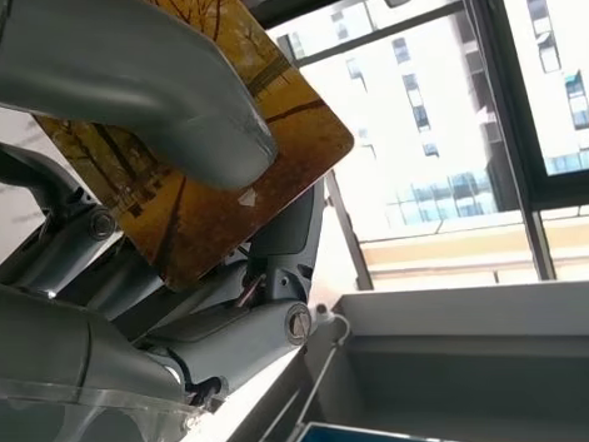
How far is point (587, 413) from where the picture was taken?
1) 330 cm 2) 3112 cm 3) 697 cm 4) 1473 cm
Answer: 1
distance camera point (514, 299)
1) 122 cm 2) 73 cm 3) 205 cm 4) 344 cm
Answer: 4
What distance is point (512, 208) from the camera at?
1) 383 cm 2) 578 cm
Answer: 1
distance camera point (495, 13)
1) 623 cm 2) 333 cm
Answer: 2
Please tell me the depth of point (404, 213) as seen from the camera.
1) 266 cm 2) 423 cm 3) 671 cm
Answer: 2
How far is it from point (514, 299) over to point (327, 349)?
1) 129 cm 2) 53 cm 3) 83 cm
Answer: 1
